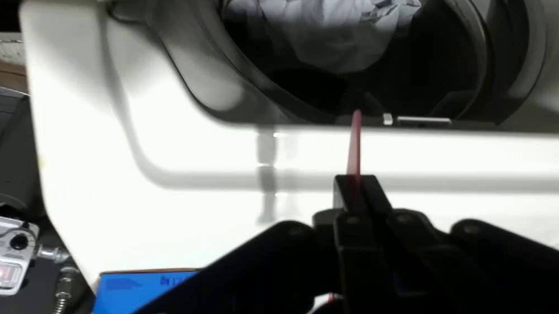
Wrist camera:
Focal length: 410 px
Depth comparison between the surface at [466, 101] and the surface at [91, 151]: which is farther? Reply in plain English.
The surface at [466, 101] lies farther out.

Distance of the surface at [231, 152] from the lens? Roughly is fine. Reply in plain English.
36cm, roughly.

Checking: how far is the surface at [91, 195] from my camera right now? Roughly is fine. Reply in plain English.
About 38cm from the camera.

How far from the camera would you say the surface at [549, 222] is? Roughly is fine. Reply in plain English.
The surface at [549, 222] sits about 43cm away.

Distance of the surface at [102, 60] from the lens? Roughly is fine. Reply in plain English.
Somewhere near 32cm.

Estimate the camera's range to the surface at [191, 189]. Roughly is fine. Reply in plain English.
It's 37cm away.

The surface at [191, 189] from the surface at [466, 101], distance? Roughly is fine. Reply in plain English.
Around 52cm.

